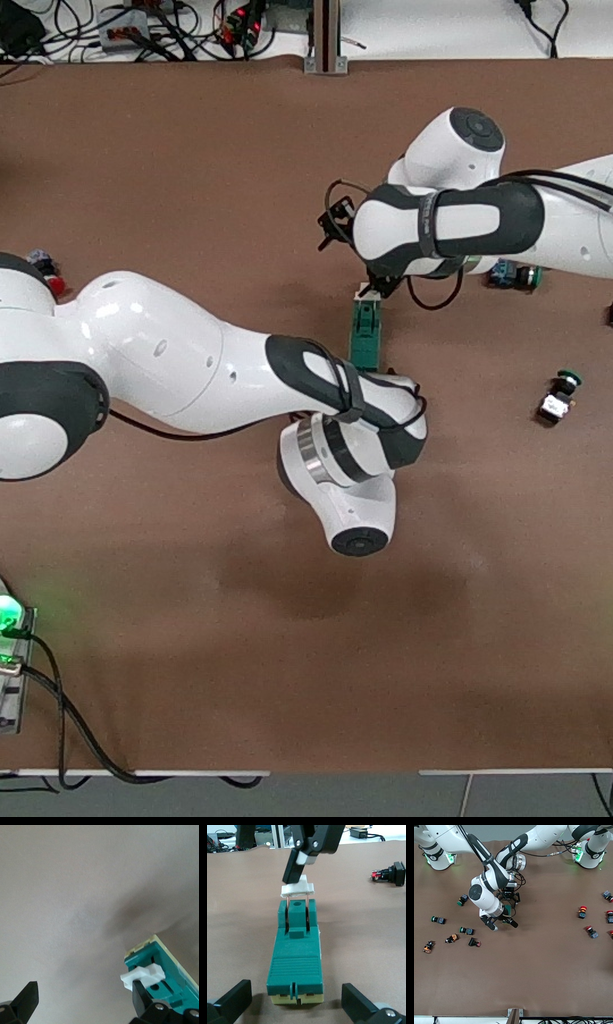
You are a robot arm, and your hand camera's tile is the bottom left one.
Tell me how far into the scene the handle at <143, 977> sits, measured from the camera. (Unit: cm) 15.0 cm
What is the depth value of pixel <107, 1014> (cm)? 26.0 cm
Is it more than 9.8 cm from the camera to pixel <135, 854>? Yes
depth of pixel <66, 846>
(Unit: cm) 18.0 cm
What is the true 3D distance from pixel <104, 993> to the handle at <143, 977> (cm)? 11.5 cm
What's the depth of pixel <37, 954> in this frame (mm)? 259 mm
